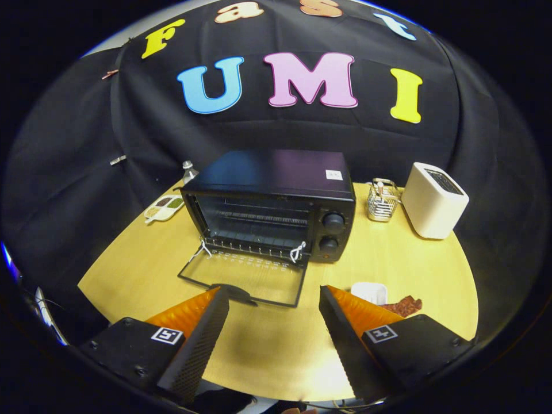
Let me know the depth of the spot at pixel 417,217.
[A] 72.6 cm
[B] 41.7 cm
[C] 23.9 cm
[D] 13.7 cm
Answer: B
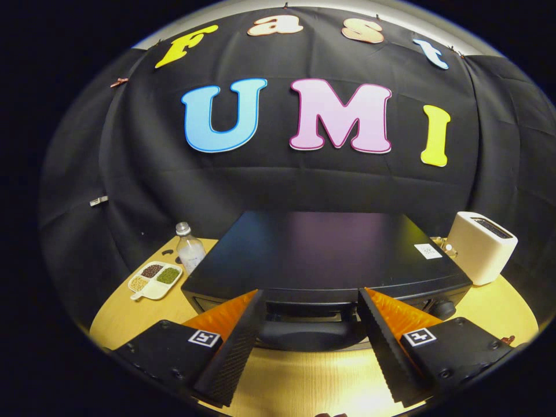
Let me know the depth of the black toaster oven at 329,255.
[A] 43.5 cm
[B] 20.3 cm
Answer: B
